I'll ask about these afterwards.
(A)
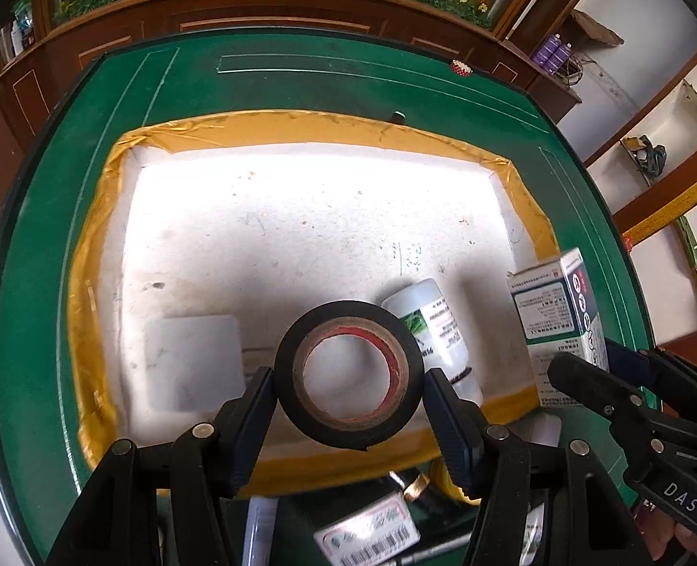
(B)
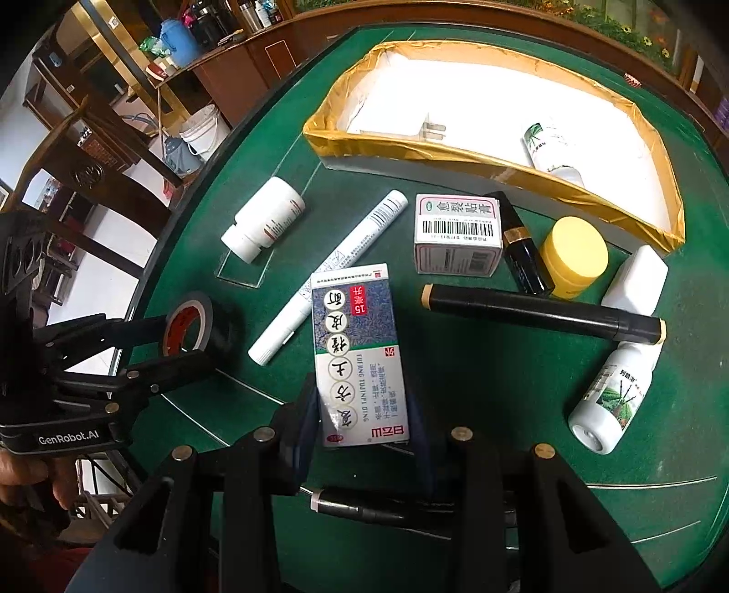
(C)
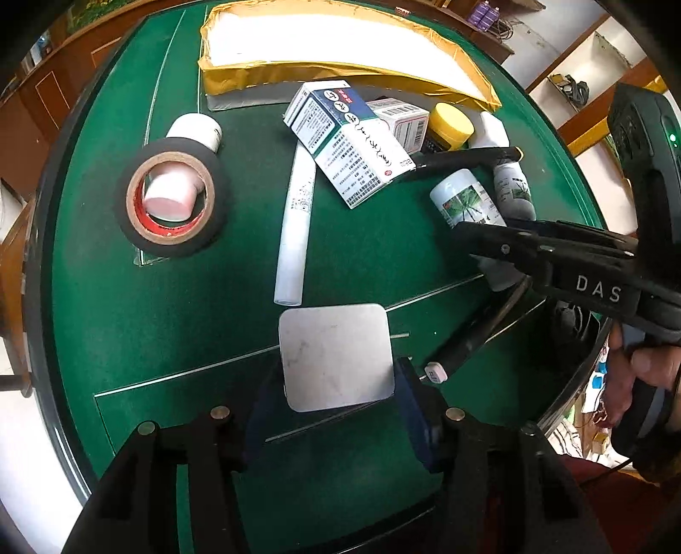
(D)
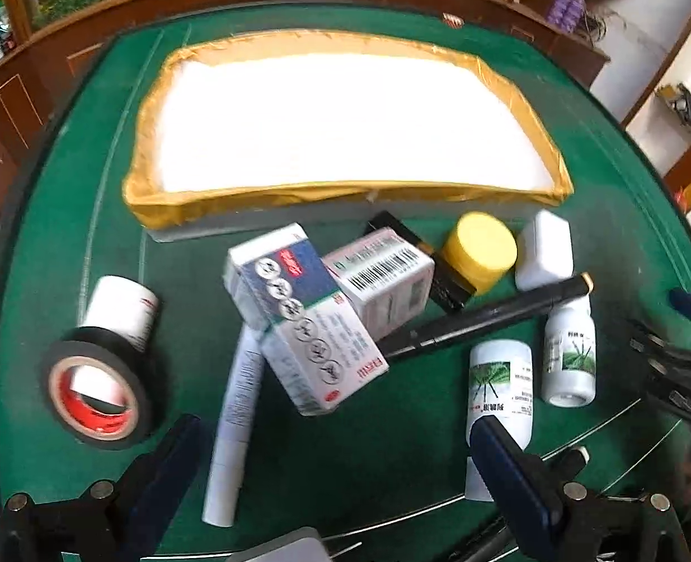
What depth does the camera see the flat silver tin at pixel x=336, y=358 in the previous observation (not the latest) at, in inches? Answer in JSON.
{"value_in": 4.1}
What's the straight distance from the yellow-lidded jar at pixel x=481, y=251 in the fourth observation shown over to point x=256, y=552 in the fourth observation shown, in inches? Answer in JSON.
{"value_in": 7.0}
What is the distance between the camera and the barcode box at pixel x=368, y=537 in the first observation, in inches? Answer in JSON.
{"value_in": 3.9}
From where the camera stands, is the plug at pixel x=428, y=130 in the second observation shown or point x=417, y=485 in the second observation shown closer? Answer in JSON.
{"value": "point x=417, y=485 in the second observation shown"}
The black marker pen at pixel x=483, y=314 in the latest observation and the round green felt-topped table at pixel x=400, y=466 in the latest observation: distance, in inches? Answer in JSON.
{"value_in": 3.3}
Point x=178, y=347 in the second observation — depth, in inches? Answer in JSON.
{"value_in": 6.5}
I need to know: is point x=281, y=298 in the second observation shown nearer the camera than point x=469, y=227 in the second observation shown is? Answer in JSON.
{"value": false}
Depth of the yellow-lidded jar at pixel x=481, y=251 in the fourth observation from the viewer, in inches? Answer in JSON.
{"value_in": 6.7}
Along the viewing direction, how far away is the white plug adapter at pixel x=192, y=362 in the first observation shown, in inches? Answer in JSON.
{"value_in": 4.6}
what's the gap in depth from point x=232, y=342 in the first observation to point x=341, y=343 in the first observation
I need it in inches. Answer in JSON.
{"value_in": 1.4}
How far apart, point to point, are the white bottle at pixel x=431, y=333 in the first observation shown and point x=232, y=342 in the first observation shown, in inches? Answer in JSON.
{"value_in": 3.8}
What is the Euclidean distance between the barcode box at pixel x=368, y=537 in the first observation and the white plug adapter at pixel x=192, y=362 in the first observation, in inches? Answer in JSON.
{"value_in": 4.6}
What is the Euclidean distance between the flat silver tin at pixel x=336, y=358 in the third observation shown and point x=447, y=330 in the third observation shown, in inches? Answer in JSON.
{"value_in": 3.2}
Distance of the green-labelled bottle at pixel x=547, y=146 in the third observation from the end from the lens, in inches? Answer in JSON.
{"value_in": 5.4}
